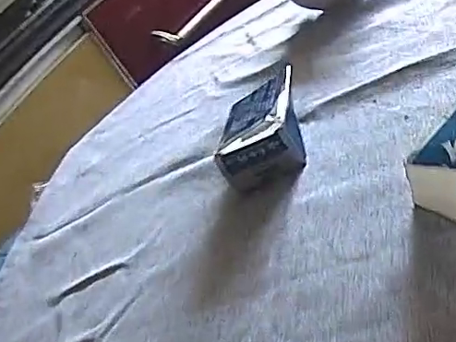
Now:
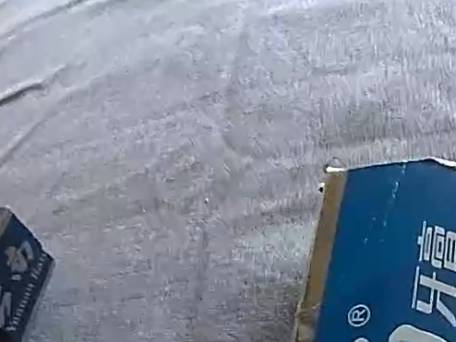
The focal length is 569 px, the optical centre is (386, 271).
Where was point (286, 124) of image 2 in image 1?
[317, 311]
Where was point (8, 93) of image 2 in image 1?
[101, 269]
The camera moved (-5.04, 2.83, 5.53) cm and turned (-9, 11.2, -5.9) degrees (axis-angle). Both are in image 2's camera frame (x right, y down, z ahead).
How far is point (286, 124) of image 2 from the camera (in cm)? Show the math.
Same point in image 1: (317, 311)
Lens distortion: too large to triangulate
Depth ≈ 22.0 cm
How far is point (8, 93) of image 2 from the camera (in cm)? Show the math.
Same point in image 1: (101, 269)
Lens distortion: too large to triangulate
Depth ≈ 30.7 cm
